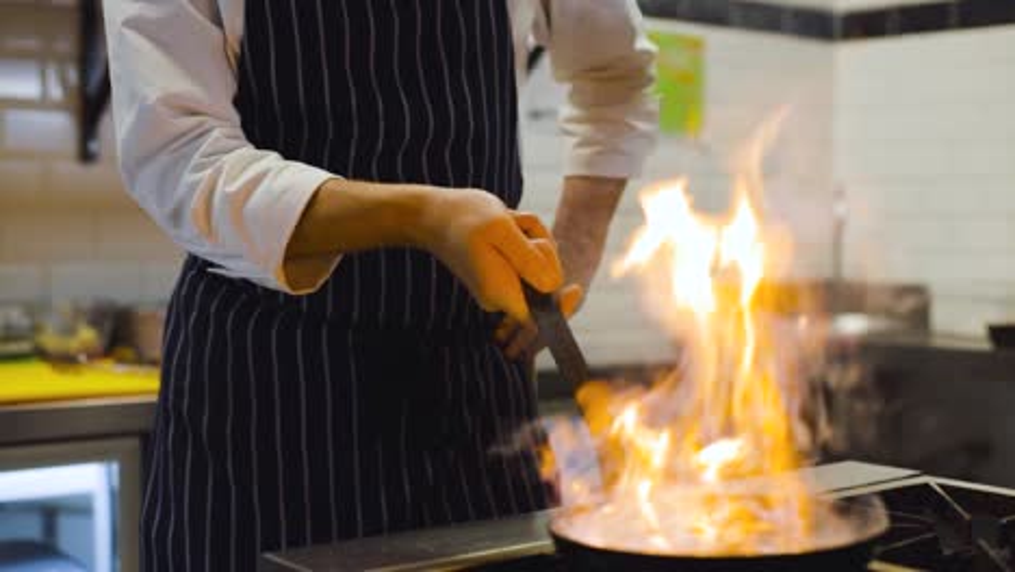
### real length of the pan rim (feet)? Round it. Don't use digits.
One foot

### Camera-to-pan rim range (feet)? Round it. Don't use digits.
Six feet

